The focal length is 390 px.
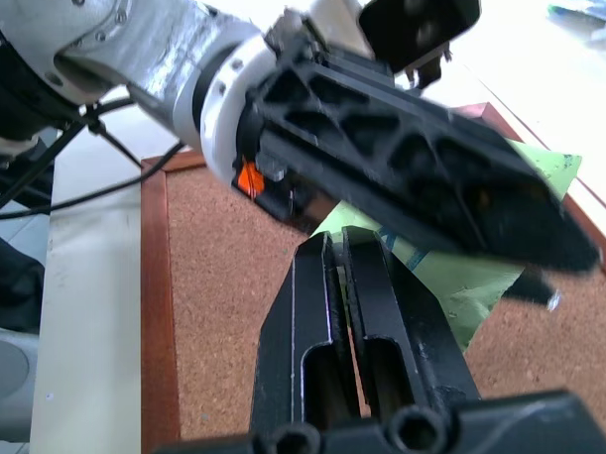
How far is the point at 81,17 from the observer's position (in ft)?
0.452

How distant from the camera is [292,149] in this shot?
0.108 m

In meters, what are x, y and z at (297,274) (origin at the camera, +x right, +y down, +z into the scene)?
(-0.001, 0.009, 0.078)

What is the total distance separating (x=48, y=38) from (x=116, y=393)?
18.0cm

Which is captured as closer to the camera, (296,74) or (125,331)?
(296,74)

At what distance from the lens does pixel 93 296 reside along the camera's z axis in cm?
25.6

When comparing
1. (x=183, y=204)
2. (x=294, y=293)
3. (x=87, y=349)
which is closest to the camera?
(x=294, y=293)

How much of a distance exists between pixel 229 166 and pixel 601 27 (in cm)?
52.0

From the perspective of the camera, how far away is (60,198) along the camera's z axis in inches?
11.91

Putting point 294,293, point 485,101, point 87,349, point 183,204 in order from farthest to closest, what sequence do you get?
1. point 485,101
2. point 183,204
3. point 87,349
4. point 294,293

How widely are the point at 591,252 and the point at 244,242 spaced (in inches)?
8.78

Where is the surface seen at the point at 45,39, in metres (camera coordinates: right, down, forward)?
(-0.094, -0.069, 0.141)

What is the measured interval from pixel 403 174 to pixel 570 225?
3.5 cm

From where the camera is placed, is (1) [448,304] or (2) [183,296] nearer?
(1) [448,304]

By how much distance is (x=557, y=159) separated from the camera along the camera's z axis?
89 millimetres

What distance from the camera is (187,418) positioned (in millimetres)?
208

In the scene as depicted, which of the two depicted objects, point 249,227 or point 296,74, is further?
point 249,227

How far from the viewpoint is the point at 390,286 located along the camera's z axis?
0.229 feet

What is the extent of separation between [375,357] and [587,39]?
0.534 m

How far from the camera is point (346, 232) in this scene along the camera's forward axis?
0.279 ft

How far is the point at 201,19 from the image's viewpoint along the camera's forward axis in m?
0.141

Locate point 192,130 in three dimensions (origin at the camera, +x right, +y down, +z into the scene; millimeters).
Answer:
(-40, -35, 141)

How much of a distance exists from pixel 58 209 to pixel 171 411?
0.604 ft
